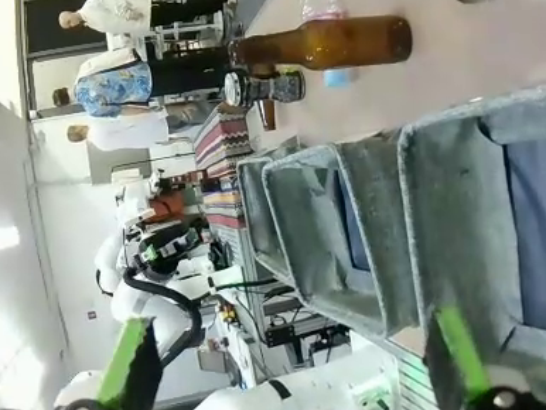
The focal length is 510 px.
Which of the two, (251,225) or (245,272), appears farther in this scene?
(245,272)

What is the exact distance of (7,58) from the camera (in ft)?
17.907

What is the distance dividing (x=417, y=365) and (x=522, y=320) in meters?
0.557

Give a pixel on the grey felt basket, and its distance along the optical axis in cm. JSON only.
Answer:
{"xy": [453, 184], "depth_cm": 42.3}

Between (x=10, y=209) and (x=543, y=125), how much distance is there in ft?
17.859

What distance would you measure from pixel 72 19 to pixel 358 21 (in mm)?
4516

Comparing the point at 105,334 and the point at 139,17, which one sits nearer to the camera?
the point at 139,17

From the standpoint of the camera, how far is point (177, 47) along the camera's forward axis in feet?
16.485

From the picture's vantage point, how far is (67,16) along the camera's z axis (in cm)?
427.1

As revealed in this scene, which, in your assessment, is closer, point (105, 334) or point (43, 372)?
point (43, 372)

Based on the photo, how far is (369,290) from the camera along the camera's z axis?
0.707 m

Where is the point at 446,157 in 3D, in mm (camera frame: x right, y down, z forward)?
(150, -40, 419)

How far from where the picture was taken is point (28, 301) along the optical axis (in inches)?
189.18

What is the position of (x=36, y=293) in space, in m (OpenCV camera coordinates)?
(-2.638, 1.008, 5.181)

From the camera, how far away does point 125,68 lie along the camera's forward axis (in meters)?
4.422

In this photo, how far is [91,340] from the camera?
20.866 ft

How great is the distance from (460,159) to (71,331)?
22.069 ft

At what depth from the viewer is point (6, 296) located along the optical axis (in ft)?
13.526
